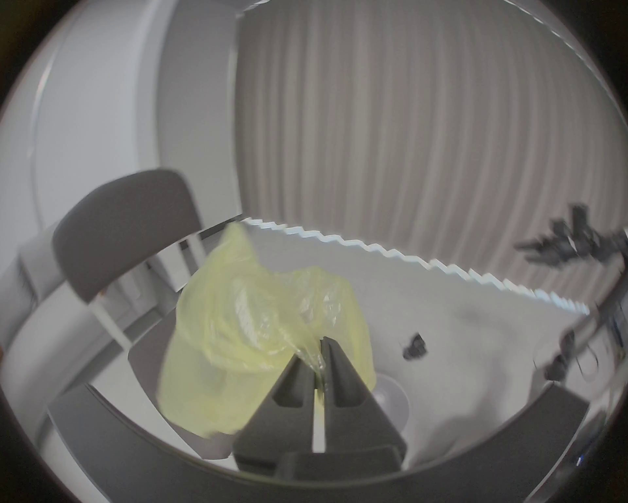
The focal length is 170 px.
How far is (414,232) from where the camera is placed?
127.9cm

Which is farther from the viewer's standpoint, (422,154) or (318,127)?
(318,127)

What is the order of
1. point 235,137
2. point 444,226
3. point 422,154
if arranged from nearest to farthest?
point 422,154 → point 444,226 → point 235,137

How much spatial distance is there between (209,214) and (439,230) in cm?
225.3

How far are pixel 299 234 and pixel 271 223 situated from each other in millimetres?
394

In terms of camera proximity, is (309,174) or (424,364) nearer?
(424,364)

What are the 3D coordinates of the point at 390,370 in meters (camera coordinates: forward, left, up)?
(0.632, -0.343, -0.534)

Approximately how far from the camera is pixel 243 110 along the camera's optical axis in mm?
1437

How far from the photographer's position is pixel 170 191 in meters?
0.34

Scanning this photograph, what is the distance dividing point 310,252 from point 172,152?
160.8cm

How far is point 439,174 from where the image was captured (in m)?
0.99

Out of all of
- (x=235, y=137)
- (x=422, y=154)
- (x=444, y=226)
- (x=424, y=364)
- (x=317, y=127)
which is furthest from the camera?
(x=235, y=137)

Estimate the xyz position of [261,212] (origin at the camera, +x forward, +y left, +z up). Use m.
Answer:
(1.946, 0.639, 0.484)

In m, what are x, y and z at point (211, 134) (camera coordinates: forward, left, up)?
(1.379, 1.089, 1.242)

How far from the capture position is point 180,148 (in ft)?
3.81

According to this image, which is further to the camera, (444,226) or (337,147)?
(337,147)

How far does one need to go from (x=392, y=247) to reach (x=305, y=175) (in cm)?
103.7

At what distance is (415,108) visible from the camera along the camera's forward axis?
0.86m

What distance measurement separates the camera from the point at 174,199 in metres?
0.35

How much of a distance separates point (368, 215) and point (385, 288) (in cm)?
65.5

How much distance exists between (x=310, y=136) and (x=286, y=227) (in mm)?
968

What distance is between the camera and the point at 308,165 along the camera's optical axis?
145.1 centimetres

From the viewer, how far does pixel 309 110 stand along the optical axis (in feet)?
3.92
